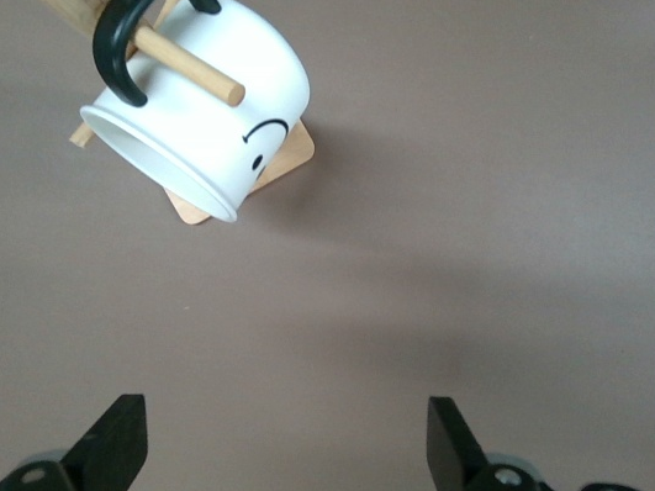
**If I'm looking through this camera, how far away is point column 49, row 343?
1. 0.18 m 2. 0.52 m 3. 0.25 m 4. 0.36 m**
2

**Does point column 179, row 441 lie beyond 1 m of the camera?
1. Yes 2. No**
2

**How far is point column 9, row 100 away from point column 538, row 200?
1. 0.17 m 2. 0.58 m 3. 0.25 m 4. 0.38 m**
2

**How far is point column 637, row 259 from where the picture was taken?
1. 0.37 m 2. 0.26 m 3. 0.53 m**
3

